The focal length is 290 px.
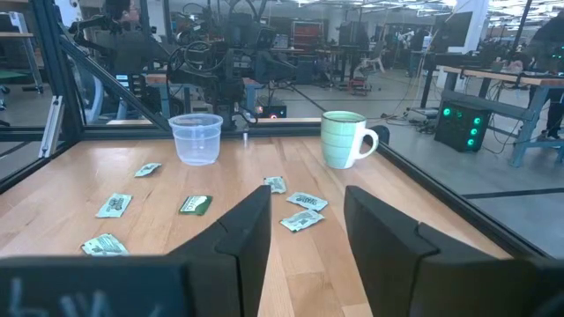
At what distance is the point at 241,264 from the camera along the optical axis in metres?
0.06

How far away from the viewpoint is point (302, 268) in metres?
0.33

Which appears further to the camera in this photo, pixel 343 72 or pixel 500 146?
pixel 343 72

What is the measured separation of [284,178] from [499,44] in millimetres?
3615

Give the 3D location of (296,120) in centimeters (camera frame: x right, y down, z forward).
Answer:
(5.2, -12.1, 88.8)

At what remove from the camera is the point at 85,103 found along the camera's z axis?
0.73 metres

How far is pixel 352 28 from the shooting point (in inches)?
176.73

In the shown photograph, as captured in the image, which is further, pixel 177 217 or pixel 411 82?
pixel 411 82

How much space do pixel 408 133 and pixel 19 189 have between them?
4095 mm

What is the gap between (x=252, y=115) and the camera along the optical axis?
31.26 inches

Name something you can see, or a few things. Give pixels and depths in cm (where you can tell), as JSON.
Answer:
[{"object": "clear bin", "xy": [196, 139]}, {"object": "mug", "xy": [343, 139], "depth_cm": 55.7}]

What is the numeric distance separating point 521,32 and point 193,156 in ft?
12.38

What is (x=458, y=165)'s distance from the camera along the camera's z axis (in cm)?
296.2

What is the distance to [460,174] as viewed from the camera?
2.76 metres

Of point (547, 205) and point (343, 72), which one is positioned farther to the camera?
point (343, 72)

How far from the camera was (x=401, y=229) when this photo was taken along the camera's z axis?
0.235ft

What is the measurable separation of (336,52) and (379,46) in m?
0.68

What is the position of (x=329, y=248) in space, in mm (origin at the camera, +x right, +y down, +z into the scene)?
(62, 113, 363)
